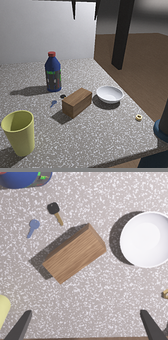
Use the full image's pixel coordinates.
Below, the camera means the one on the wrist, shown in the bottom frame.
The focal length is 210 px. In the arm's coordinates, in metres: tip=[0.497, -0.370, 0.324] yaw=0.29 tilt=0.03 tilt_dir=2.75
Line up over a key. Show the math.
Key: pixel (55, 211)
Going straight down, the gripper lands at: (91, 220)
Offset right in the image ≈ -0.072 m
Offset up in the image ≈ 0.018 m
Image right, in the arm's axes = (cos(yaw), sin(yaw)) = (cos(0.29), sin(0.29)) = (0.958, 0.286)
Image up, in the arm's axes = (-sin(yaw), cos(yaw)) = (-0.286, 0.958)
Move = offset right * image right + offset up * image up = -0.072 * (0.958, 0.286) + 0.018 * (-0.286, 0.958) = (-0.074, -0.003) m
New position = tip + move = (0.497, -0.370) + (-0.074, -0.003) = (0.423, -0.373) m
Length of the move = sqrt((-0.074)^2 + (-0.003)^2) = 0.074 m
Lined up already (within 0.02 m)? 0.074 >= 0.02, so no
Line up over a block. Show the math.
Block: pixel (75, 254)
Going straight down, the gripper lands at: (91, 220)
Offset right in the image ≈ -0.030 m
Offset up in the image ≈ -0.053 m
Image right, in the arm's axes = (cos(yaw), sin(yaw)) = (cos(0.29), sin(0.29)) = (0.958, 0.286)
Image up, in the arm's axes = (-sin(yaw), cos(yaw)) = (-0.286, 0.958)
Move = offset right * image right + offset up * image up = -0.030 * (0.958, 0.286) + (-0.053) * (-0.286, 0.958) = (-0.014, -0.059) m
New position = tip + move = (0.497, -0.370) + (-0.014, -0.059) = (0.483, -0.429) m
Length of the move = sqrt((-0.014)^2 + (-0.059)^2) = 0.061 m
Lined up already (within 0.02 m)? 0.061 >= 0.02, so no
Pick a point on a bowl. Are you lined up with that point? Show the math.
Bowl: pixel (149, 239)
Going straight down, the gripper lands at: (91, 220)
Offset right in the image ≈ 0.119 m
Offset up in the image ≈ -0.038 m
Image right, in the arm's axes = (cos(yaw), sin(yaw)) = (cos(0.29), sin(0.29)) = (0.958, 0.286)
Image up, in the arm's axes = (-sin(yaw), cos(yaw)) = (-0.286, 0.958)
Move = offset right * image right + offset up * image up = 0.119 * (0.958, 0.286) + (-0.038) * (-0.286, 0.958) = (0.125, -0.002) m
New position = tip + move = (0.497, -0.370) + (0.125, -0.002) = (0.622, -0.372) m
Length of the move = sqrt(0.125^2 + (-0.002)^2) = 0.125 m
Lined up (within 0.02 m)? 0.125 >= 0.02, so no
